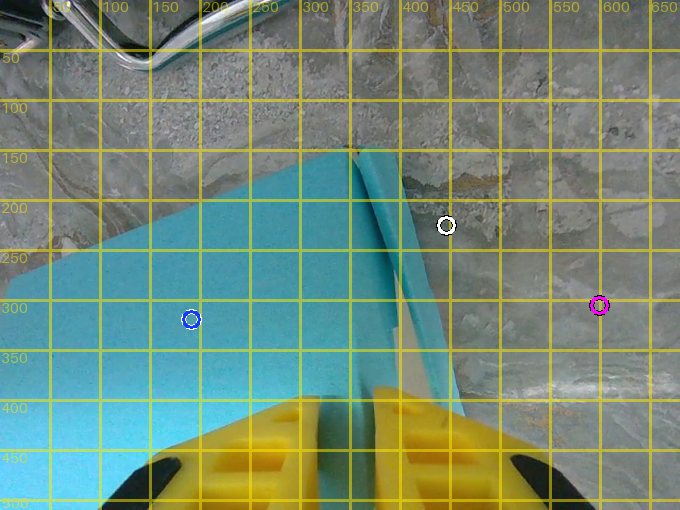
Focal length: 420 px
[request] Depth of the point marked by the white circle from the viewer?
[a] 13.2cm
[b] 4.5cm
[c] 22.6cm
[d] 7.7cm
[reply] a
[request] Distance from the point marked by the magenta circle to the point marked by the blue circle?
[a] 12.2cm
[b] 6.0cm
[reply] a
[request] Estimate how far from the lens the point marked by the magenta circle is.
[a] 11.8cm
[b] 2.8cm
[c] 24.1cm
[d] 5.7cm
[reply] a
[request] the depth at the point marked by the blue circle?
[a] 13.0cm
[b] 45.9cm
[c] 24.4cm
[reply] a
